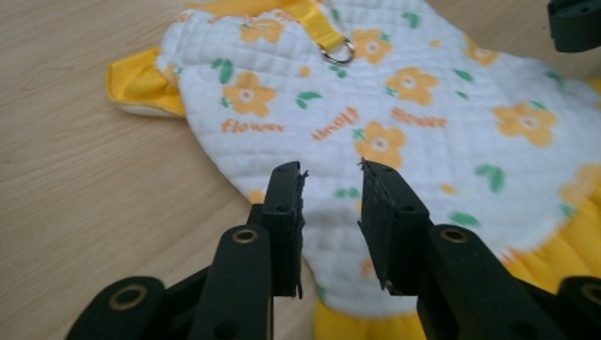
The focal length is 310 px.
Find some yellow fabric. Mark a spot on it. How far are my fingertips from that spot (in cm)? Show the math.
Where the fingertips would meet: pixel (326, 190), depth ≈ 11.4 cm
Yellow fabric: pixel (138, 88), depth ≈ 17.9 cm
Ahead = object depth − fingertip depth = 17.9 − 11.4 = 6.5 cm
Right of the fingertips ≈ -10.5 cm
Down from the fingertips ≈ -5.5 cm
Total distance = √(ahead² + right² + down²) = √(6.5² + (-10.5)² + (-5.5)²) = 13.5 cm
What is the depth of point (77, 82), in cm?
19.7
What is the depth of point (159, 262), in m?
0.14
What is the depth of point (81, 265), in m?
0.14
